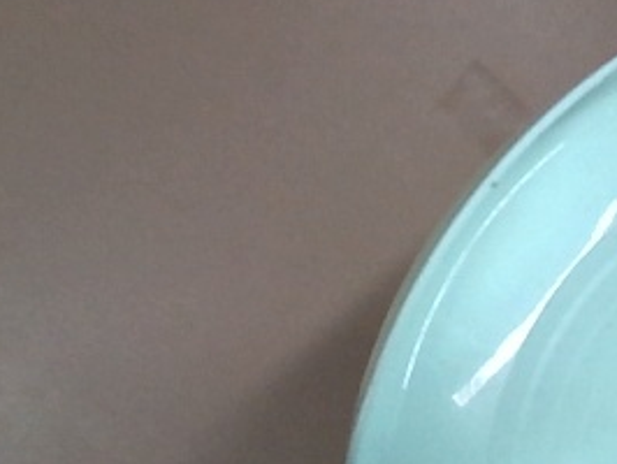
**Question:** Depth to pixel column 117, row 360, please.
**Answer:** 34.1 centimetres

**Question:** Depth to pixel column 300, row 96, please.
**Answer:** 32.8 centimetres

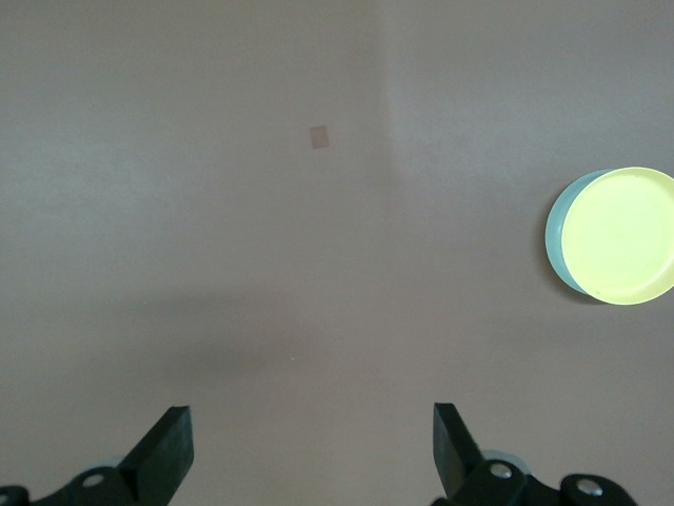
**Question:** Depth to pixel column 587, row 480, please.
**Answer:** 9.5 centimetres

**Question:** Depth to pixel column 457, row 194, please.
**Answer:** 57.0 centimetres

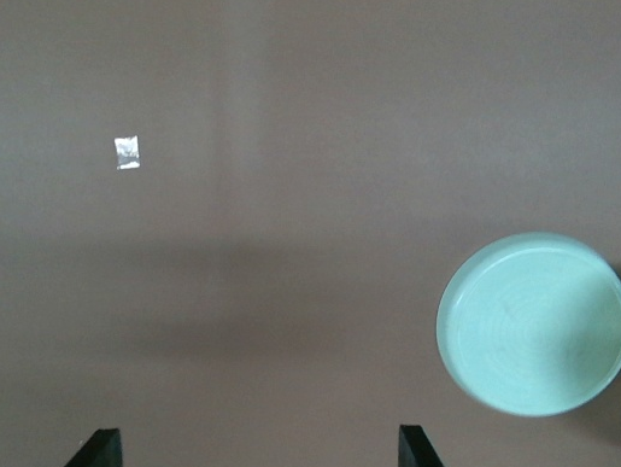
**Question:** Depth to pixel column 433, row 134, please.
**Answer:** 44.7 centimetres

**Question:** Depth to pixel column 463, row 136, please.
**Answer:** 44.5 centimetres

